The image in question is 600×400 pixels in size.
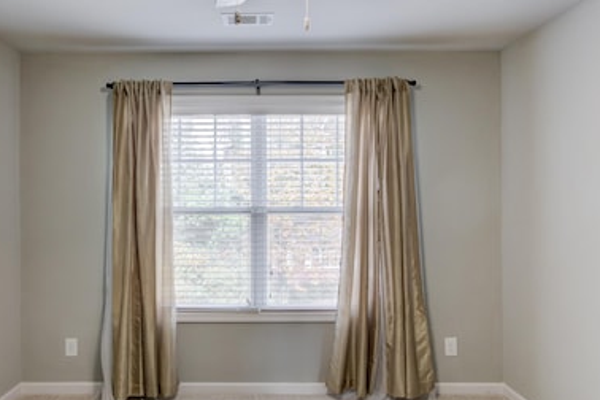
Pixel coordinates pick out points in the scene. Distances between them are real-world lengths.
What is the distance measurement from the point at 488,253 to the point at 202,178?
2.05 meters

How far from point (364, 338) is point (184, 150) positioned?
69.1 inches

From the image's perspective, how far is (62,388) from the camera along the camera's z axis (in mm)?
3210

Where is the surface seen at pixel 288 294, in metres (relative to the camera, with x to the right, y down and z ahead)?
(-0.10, 0.66, 3.45)

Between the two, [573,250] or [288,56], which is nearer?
[573,250]

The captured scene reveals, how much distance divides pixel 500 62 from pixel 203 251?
2.43 metres

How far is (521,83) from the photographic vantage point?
333 centimetres

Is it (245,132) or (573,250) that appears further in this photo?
(245,132)

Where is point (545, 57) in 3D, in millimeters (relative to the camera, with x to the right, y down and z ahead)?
(1418, -837, 3084)

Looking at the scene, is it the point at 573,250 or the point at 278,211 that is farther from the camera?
the point at 278,211

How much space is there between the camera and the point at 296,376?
11.2 ft

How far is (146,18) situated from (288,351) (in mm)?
2350

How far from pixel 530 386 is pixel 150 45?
10.7 feet

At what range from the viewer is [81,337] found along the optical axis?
3.23 m

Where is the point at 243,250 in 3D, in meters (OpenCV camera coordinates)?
(-0.41, 0.35, 3.41)

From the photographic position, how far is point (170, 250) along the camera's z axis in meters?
3.18

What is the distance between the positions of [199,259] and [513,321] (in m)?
2.14

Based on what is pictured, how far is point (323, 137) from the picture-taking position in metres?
3.47

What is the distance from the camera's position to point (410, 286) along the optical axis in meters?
3.36

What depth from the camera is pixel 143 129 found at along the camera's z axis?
315 cm

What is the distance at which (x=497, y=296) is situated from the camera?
359cm
